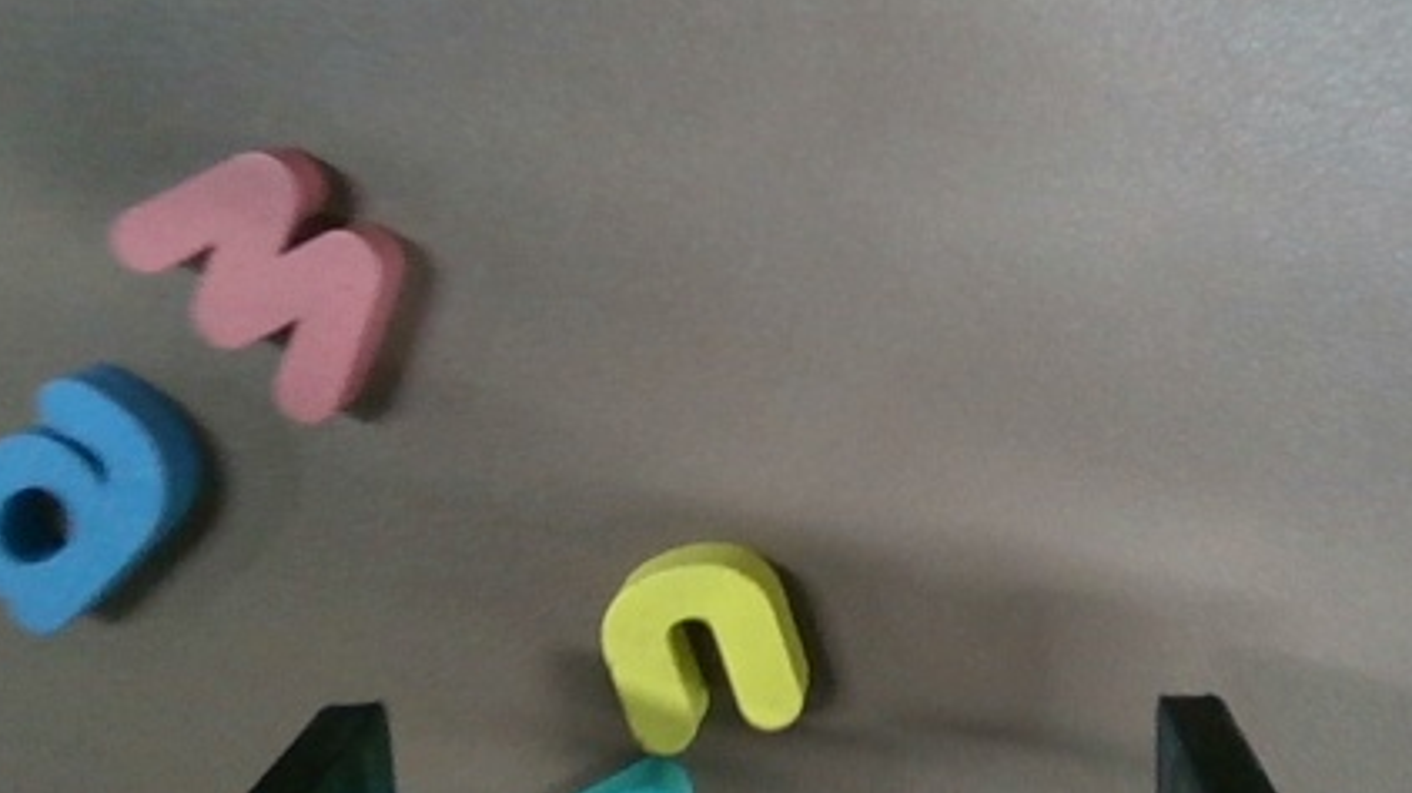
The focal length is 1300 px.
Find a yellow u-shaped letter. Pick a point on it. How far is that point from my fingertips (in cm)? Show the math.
Where the fingertips would meet: pixel (779, 717), depth ≈ 16.4 cm
Yellow u-shaped letter: pixel (717, 583), depth ≈ 16.3 cm
Forward = object depth − fingertip depth = 16.3 − 16.4 = -0.1 cm
Right of the fingertips ≈ -0.8 cm
Down from the fingertips ≈ -1.7 cm
Distance = √(forward² + right² + down²) = √((-0.1)² + (-0.8)² + (-1.7)²) = 1.9 cm
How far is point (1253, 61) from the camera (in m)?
0.156
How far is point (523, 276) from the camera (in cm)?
16.7
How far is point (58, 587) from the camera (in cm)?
16.9
